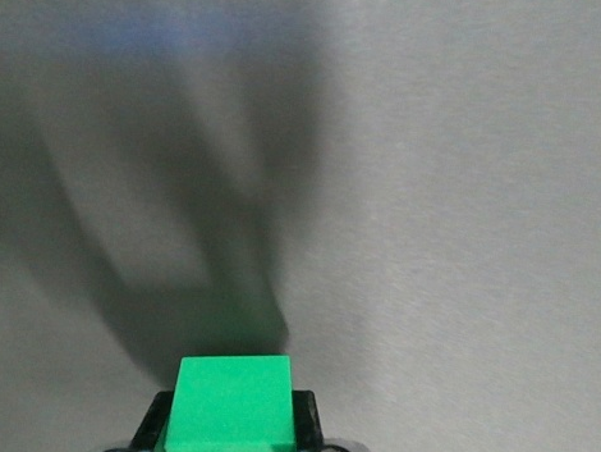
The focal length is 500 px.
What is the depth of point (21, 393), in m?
0.170
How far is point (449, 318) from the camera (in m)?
0.160
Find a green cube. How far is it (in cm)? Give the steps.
Position in the image: (230, 434)
Endpoints: (164, 440), (294, 438)
Apparent size = √((294 − 164)² + (440 − 438)²) = 130 px
Physical size ≈ 3.5 cm
Distance from the camera = focal length × physical size / apparent size = 500 × 3.5 / 130 = 13.5 cm
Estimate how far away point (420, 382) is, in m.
0.174
